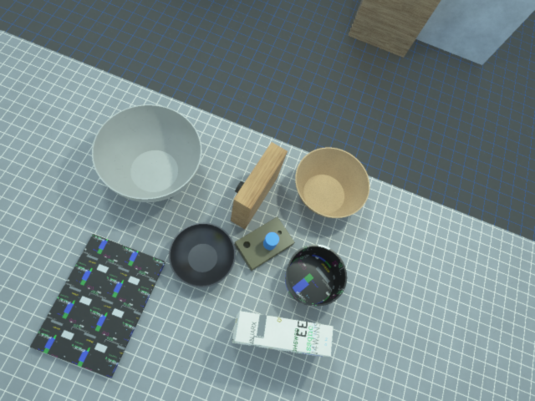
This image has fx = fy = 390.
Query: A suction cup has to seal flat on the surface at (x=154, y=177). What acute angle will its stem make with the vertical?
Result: approximately 0°
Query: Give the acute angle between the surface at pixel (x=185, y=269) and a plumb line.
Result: approximately 55°
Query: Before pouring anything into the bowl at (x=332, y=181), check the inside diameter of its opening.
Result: approximately 13.3 cm
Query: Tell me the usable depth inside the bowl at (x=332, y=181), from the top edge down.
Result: approximately 5.9 cm
